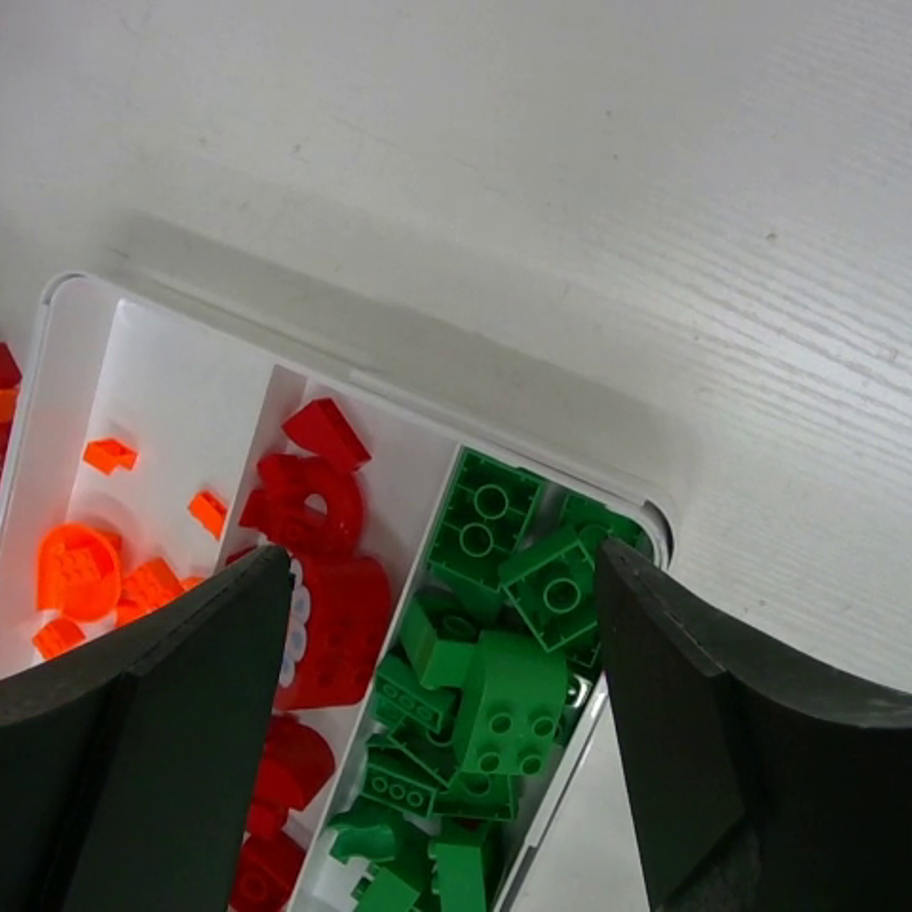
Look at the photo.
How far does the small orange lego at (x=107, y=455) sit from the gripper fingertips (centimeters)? 24.3 centimeters
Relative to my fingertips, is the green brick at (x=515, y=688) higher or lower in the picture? lower
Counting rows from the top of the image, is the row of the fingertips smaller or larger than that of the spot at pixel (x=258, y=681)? smaller
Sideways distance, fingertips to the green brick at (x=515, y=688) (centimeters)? right 2.2 centimeters
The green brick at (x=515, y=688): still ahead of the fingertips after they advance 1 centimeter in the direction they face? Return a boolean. true
